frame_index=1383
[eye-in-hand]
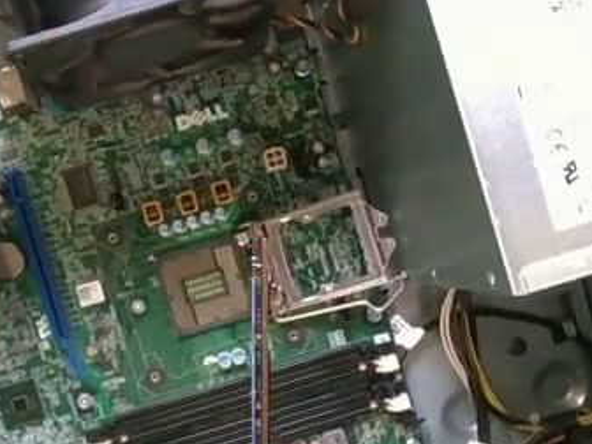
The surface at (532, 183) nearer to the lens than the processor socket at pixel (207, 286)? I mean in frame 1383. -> yep
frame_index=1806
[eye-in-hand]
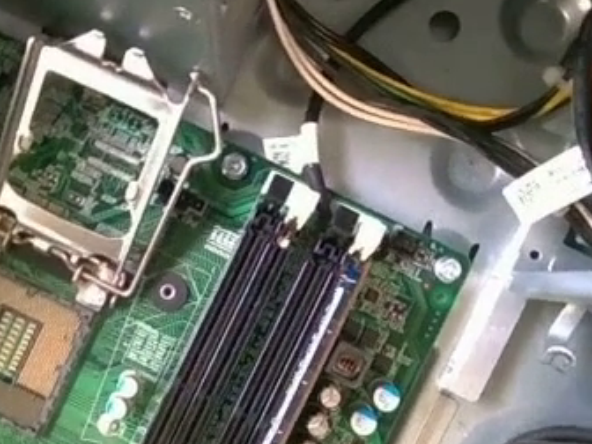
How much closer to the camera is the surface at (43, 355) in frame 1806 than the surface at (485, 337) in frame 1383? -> 17.9 cm
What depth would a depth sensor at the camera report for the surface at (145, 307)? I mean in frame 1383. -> 34.9 cm
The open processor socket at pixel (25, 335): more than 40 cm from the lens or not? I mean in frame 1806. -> nope
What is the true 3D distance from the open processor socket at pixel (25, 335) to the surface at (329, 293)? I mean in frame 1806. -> 9.4 cm
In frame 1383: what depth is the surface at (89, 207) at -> 35.1 cm
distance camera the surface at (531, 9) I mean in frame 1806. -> 23.9 cm
